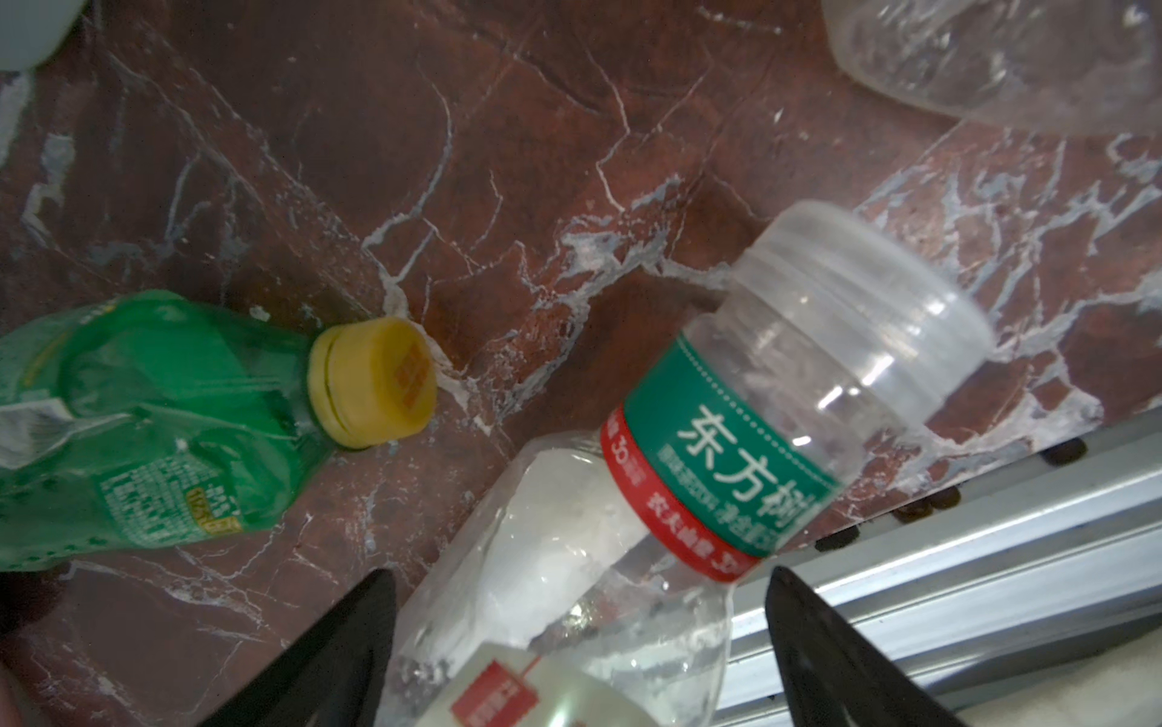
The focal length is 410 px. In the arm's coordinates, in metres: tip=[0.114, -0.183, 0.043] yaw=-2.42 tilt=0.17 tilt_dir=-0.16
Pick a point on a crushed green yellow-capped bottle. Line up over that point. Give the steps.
Crushed green yellow-capped bottle: pixel (175, 412)
Where the gripper would land: (588, 487)
Error right in the image: about -0.090 m
Error up in the image: about 0.039 m
Image right, in the arm's axes = (cos(yaw), sin(yaw)) = (cos(-2.42), sin(-2.42)) = (-0.751, -0.661)
Image up, in the arm's axes = (-sin(yaw), cos(yaw)) = (0.661, -0.751)
Move = error right * image right + error up * image up = -0.090 * (-0.751, -0.661) + 0.039 * (0.661, -0.751) = (0.093, 0.030) m
Goal = tip + move = (0.114, -0.183) + (0.093, 0.030) = (0.207, -0.153) m
Distance to move = sqrt(0.093^2 + 0.030^2) = 0.098 m
Lined up before the move (within 0.02 m)? 0.098 >= 0.02, so no
